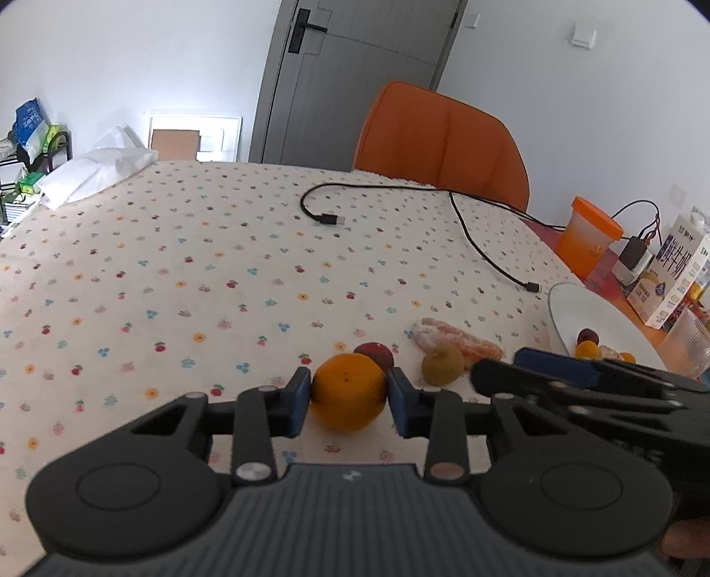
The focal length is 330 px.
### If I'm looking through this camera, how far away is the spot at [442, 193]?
52 cm

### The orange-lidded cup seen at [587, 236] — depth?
41 cm

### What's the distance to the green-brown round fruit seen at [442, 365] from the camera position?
20 cm

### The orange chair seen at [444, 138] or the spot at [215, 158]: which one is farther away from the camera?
the spot at [215, 158]

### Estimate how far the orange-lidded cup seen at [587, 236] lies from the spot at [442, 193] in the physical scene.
25 cm

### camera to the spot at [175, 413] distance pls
8 cm

